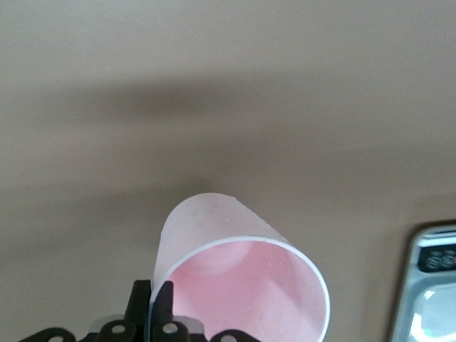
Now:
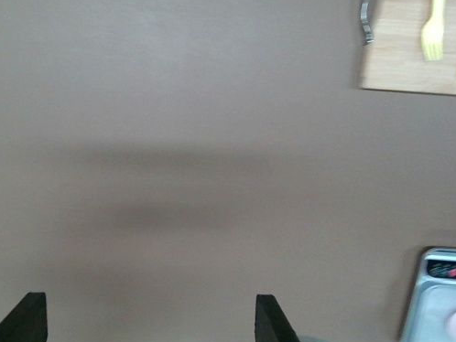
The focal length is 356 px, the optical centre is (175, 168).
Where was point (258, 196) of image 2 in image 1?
[126, 195]
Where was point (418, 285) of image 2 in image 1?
[410, 285]
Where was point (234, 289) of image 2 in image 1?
hidden
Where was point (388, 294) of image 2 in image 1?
[364, 300]
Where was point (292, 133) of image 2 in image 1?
[160, 75]
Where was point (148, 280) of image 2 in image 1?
out of view
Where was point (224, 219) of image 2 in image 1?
[78, 240]
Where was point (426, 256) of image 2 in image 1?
[419, 241]
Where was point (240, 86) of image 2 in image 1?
out of view
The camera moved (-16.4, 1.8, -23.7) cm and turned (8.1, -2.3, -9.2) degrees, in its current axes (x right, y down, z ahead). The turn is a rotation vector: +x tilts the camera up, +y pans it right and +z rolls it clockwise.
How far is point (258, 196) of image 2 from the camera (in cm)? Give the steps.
In image 1: (126, 195)
Lens distortion: small
Corrected for the turn = (126, 195) rotated by (-8.1, 2.3, 9.2) degrees = (132, 239)
Shift in x = 132 − 258 = -126 px
Pixels from centre = 132 − 175 = -43 px
Depth = (focal length × move right − pixels from centre × move ahead) / shift = (356 × (-16.4) − (-43) × (-23.7)) / (-126) = (-5838.4 − 1019.1) / (-126) = -6857.5 / (-126) = 54.4 cm
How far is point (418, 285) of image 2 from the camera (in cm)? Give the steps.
In image 1: (410, 285)
Lens distortion: small
Corrected for the turn = (410, 285) rotated by (-8.1, 2.3, 9.2) degrees = (420, 390)
Shift in y = 390 − 285 = 105 px
Pixels from centre = 390 − 168 = 222 px
Depth = (focal length × move down − pixels from centre × move ahead) / shift = (356 × 1.8 − 222 × (-23.7)) / 105 = (640.8 − (-5261.4)) / 105 = 5902.2 / 105 = 56.2 cm
